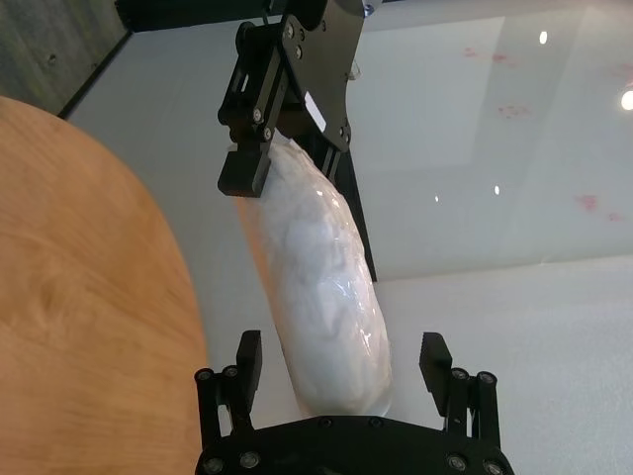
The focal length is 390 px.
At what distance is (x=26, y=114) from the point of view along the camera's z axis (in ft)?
0.926

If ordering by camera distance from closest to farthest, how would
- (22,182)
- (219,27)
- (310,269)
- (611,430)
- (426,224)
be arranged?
(310,269) → (22,182) → (611,430) → (426,224) → (219,27)

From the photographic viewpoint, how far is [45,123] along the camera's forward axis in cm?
30.1

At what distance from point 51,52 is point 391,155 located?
137.2cm

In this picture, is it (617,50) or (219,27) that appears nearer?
(617,50)

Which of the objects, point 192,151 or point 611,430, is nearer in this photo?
point 611,430

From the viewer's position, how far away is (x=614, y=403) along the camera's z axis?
567mm

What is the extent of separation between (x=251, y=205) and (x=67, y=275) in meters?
0.229

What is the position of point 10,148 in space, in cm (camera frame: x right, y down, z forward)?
(-21.0, -6.2, 26.5)

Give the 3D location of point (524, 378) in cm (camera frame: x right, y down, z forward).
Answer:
(32.6, 21.7, 60.6)

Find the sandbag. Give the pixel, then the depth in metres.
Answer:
(321, 276), 0.146 metres

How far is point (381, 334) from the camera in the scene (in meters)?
0.150

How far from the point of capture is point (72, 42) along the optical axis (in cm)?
160.9

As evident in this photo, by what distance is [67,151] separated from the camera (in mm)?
325

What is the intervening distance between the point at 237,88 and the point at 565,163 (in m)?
1.055

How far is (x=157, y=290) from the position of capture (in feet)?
1.529

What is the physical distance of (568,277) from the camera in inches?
28.76

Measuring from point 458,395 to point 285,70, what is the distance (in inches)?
5.77
